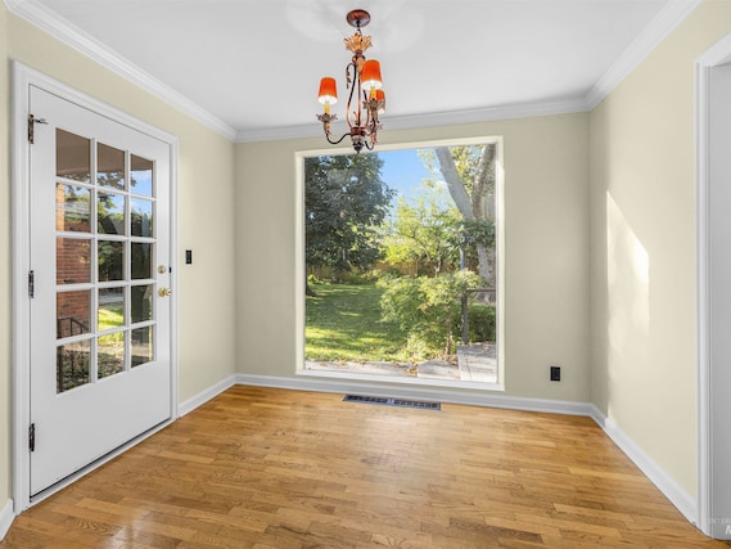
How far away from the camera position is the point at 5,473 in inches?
68.1

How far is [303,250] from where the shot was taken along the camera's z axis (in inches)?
144

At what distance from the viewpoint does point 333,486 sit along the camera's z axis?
202 cm

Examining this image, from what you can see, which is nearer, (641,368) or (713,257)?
(713,257)

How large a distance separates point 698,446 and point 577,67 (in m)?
2.22

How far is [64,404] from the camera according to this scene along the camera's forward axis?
204 cm

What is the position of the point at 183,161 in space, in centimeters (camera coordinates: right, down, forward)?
(-142, -88, 297)

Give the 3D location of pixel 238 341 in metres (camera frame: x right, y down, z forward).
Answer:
(-1.25, 0.65, 3.73)

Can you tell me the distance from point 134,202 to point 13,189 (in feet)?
2.55

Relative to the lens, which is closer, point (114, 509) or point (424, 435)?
point (114, 509)

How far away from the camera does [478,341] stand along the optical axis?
3.43 m

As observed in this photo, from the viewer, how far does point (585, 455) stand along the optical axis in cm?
238

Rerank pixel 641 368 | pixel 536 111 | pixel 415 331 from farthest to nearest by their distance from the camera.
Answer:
pixel 415 331, pixel 536 111, pixel 641 368

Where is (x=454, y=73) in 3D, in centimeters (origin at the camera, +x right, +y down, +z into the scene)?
(58, -131, 251)

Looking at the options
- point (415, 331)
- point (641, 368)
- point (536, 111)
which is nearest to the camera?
point (641, 368)

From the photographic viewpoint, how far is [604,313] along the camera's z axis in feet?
9.11

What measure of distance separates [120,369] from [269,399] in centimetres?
125

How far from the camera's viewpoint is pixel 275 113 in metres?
3.18

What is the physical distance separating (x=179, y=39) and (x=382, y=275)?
2321mm

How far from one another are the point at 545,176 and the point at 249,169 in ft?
8.56

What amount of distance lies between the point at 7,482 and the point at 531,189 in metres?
3.63

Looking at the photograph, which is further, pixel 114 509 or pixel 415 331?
pixel 415 331

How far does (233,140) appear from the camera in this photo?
3.65 meters
